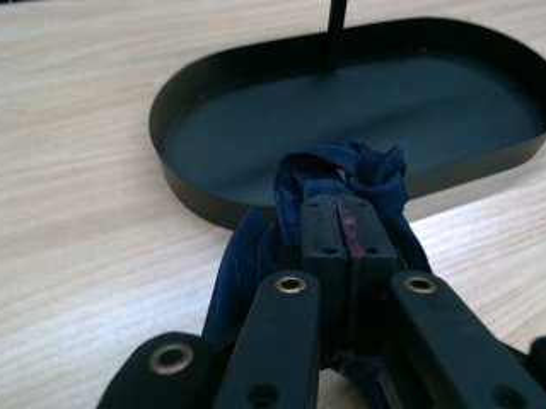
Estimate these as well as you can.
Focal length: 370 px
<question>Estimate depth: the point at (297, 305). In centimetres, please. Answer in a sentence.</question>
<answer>That's 6.6cm.</answer>
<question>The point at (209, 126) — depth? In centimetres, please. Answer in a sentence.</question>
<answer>It's 26.7cm away.</answer>
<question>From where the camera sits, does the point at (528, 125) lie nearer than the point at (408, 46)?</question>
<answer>yes</answer>
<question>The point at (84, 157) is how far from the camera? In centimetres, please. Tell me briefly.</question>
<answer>25.2cm.</answer>
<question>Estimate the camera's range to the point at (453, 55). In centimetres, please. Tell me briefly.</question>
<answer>Looks like 32.3cm.</answer>
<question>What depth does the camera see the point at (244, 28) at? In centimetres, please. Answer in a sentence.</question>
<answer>The camera is 35.7cm from the point at (244, 28).</answer>
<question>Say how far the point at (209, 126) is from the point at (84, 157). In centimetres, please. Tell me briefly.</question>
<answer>Around 8.4cm, point to point.</answer>
